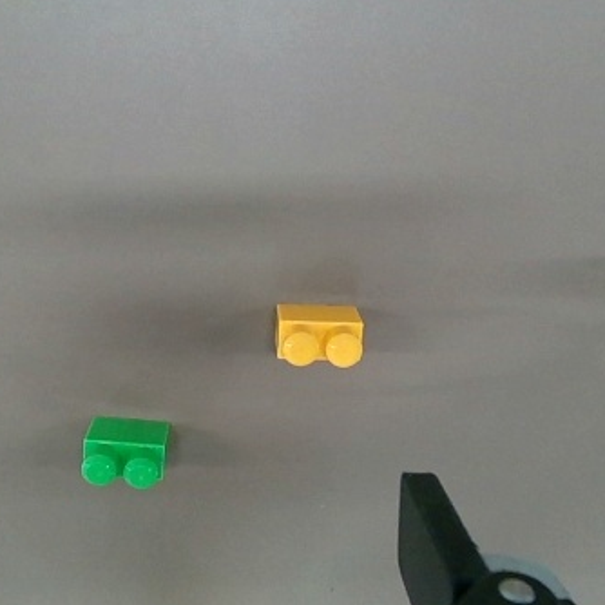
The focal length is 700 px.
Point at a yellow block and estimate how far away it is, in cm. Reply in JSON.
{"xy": [310, 332], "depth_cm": 51.8}
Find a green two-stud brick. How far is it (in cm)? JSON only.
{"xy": [120, 446], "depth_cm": 54.1}
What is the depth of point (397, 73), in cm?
51.3
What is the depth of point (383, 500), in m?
0.596
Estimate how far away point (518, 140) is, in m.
0.525
